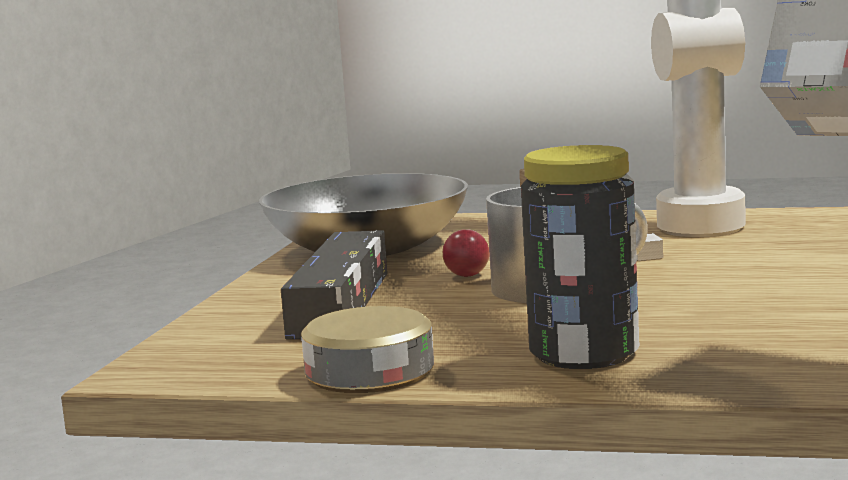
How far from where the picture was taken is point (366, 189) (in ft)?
4.233

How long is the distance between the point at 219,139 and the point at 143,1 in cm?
71.7

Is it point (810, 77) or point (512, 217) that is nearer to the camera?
point (810, 77)

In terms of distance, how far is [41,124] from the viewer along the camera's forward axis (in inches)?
175.83

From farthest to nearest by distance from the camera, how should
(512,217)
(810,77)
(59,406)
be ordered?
(59,406) > (512,217) > (810,77)

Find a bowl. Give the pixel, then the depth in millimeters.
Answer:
(365, 196), 1288 millimeters

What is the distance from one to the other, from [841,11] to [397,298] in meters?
0.419

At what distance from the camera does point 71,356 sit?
11.514 ft

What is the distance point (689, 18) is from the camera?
3.718 feet

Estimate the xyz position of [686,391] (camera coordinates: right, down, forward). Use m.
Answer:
(0.157, 0.091, 0.765)

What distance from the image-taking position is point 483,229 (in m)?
1.256

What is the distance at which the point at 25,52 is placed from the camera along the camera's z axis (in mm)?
4385

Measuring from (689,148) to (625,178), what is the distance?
1.221 ft

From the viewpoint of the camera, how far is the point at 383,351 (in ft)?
2.602

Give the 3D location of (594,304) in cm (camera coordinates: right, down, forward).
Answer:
(10.7, 4.1, 80.3)

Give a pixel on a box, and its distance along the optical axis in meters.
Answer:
(334, 279), 0.933 meters

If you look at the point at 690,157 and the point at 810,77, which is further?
the point at 690,157

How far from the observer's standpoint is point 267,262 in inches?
46.38

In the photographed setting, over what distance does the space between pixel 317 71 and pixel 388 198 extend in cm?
486.8
